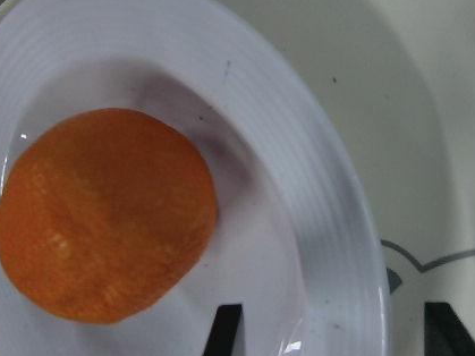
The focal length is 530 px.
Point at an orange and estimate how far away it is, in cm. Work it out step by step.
Pixel: (105, 214)
Endpoints: (24, 293), (182, 135)
Apparent size = √((182 − 24)² + (293 − 135)²) = 223 px
Real size ≈ 7.5 cm
Depth = focal length × real size / apparent size = 530 × 7.5 / 223 = 17.8 cm
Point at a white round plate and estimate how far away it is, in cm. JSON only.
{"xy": [105, 39], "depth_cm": 19.3}
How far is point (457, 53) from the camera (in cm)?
16.1
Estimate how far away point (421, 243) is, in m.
0.177
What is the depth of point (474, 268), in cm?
16.9
